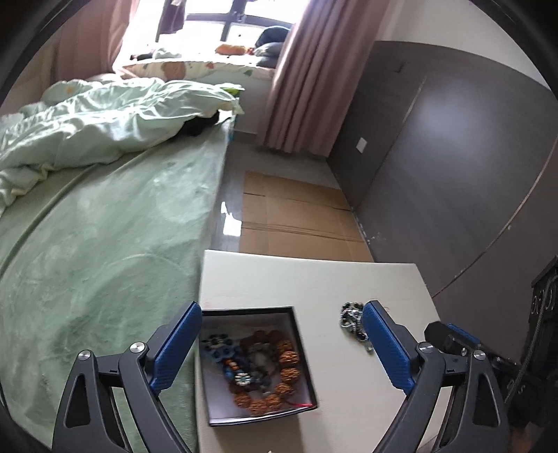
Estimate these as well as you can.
deeper object, pixel (386, 181) vs pixel (342, 185) ... pixel (342, 185)
deeper object, pixel (217, 294) vs pixel (338, 151) ... pixel (338, 151)
deeper object, pixel (382, 106) vs pixel (256, 156) ... pixel (256, 156)
direct distance pixel (443, 293)–pixel (256, 156) ... 140.1cm
pixel (443, 293) depth (from camera) ... 60.7cm
3D distance between pixel (342, 185) and pixel (382, 106) ... 62.3cm
spatial distance pixel (386, 181) to pixel (338, 151) ... 65.2cm
